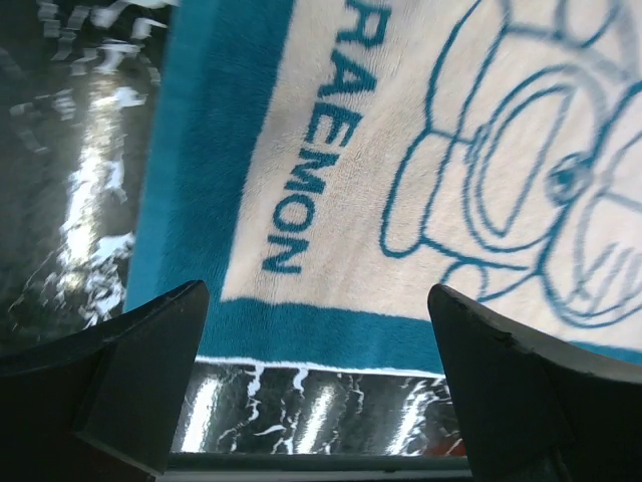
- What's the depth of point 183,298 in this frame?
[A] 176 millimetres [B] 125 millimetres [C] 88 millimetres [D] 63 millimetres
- B
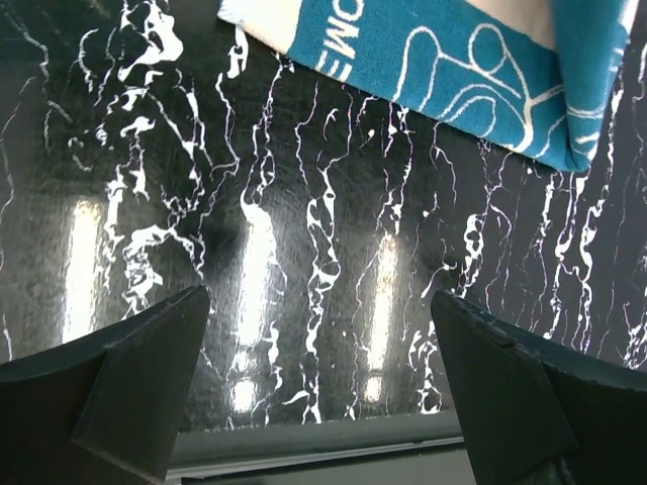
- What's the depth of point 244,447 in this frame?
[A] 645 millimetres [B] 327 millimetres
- B
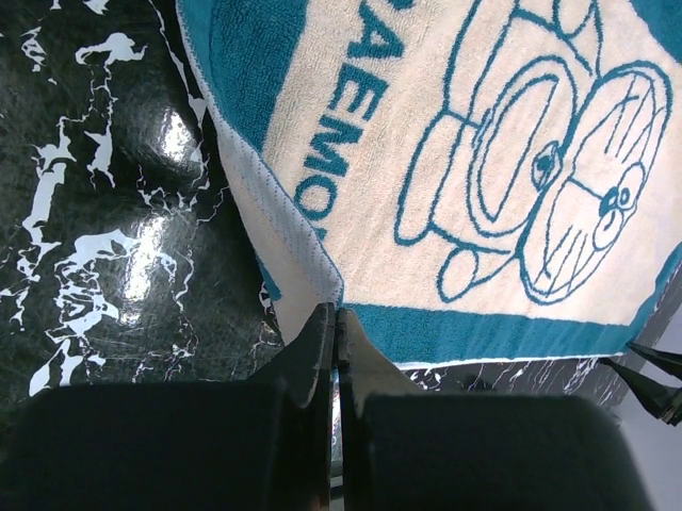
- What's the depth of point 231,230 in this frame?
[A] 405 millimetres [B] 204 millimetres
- B
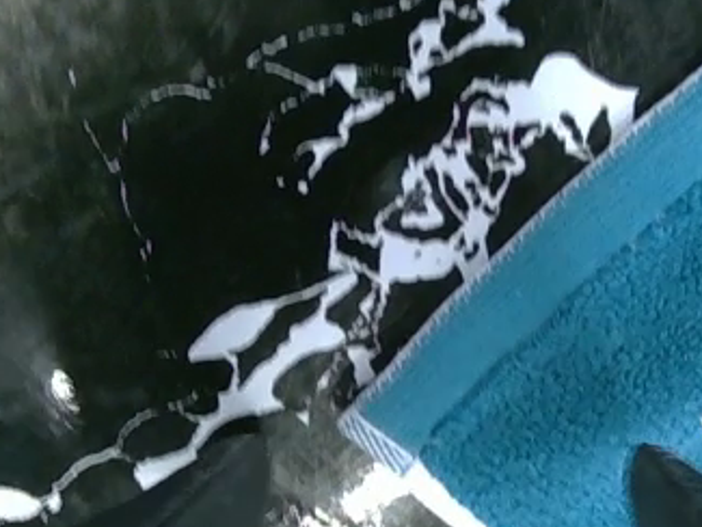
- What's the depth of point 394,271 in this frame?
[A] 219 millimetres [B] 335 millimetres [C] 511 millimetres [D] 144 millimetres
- D
